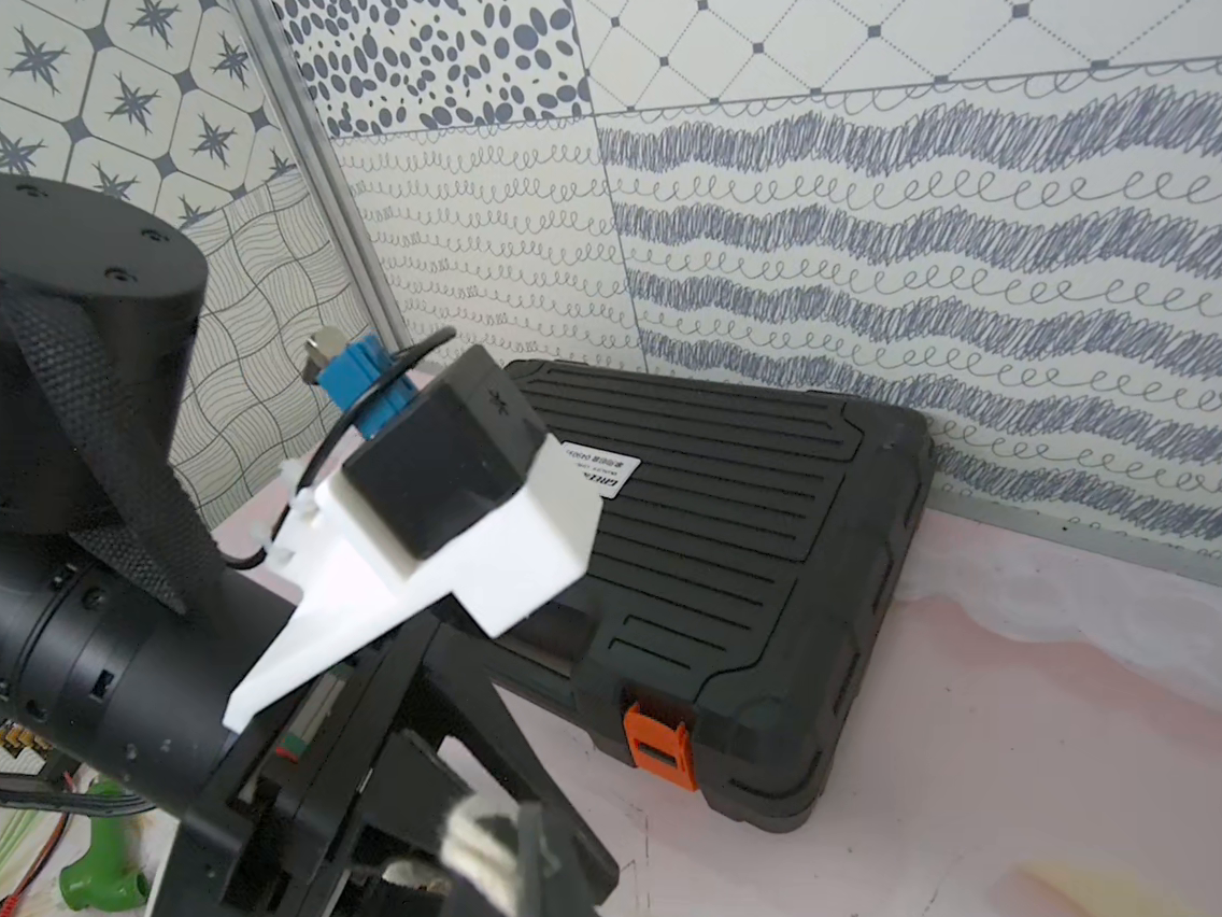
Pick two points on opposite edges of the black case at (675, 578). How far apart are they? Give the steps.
Real size ≈ 27.2 cm
Endpoints: (625, 761), (729, 384)
Size in pixels = √((729 - 625)² + (761 - 384)²) = 391 px
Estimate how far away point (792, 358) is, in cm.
56.3
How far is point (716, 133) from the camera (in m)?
0.498
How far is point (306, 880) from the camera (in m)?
0.156
